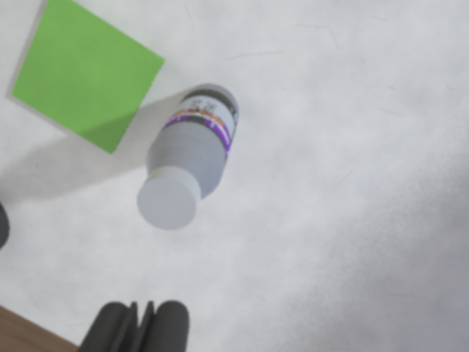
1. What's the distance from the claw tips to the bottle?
Roughly 10.1 centimetres
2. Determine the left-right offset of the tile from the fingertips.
Left by 7.6 centimetres
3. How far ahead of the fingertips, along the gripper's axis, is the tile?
Roughly 20.0 centimetres
